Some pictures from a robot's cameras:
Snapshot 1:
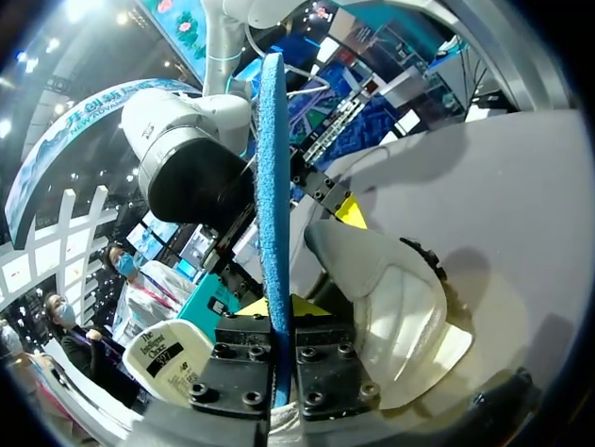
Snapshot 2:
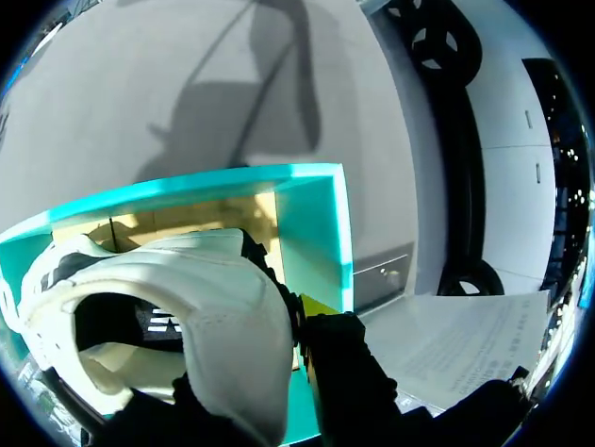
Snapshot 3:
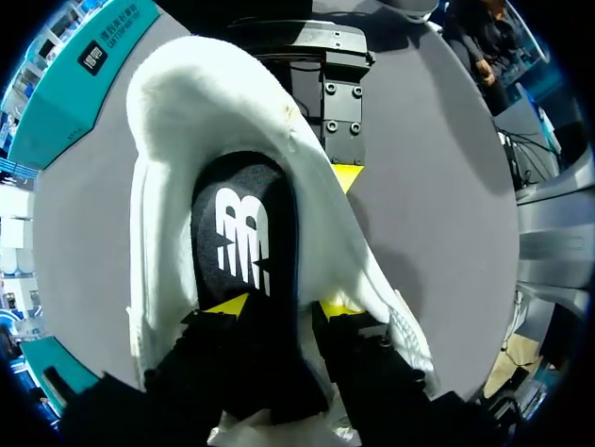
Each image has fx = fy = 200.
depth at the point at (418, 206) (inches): 6
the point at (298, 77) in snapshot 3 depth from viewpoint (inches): 6
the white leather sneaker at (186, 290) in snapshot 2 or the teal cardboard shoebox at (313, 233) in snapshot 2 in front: white leather sneaker
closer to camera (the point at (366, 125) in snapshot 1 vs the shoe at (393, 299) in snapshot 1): shoe at (393, 299) in snapshot 1
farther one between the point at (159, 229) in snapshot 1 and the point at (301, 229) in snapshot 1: point at (159, 229) in snapshot 1
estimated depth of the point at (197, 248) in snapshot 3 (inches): 4
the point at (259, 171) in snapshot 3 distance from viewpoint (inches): 4
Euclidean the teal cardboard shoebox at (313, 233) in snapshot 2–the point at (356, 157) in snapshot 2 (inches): 7
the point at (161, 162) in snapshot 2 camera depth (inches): 7
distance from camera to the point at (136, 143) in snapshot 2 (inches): 7
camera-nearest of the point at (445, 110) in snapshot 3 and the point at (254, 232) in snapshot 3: point at (254, 232) in snapshot 3
